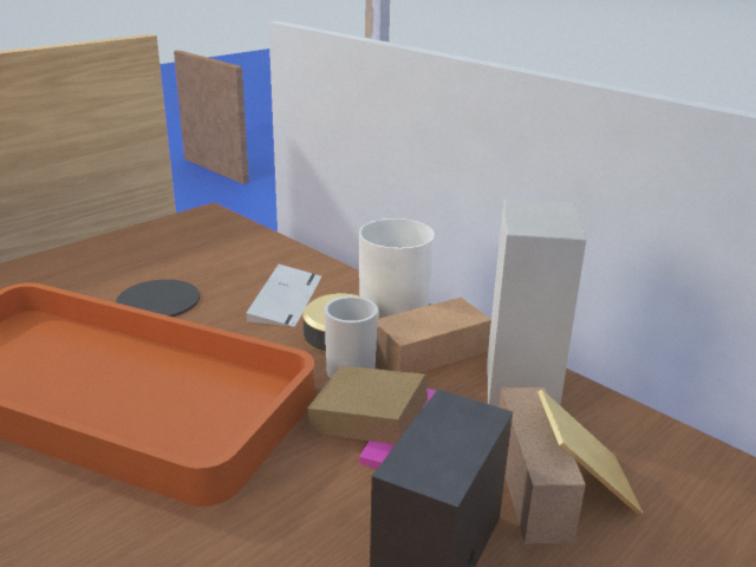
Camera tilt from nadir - 63°
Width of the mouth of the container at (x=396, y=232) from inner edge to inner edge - 8.3 centimeters
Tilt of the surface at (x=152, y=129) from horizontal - 90°
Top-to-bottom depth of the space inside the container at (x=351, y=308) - 7.0 centimeters
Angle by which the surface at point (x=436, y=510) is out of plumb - 0°
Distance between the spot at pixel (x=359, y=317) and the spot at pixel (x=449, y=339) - 9.7 centimeters
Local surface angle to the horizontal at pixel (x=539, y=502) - 90°
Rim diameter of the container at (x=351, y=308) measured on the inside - 4.7 centimeters
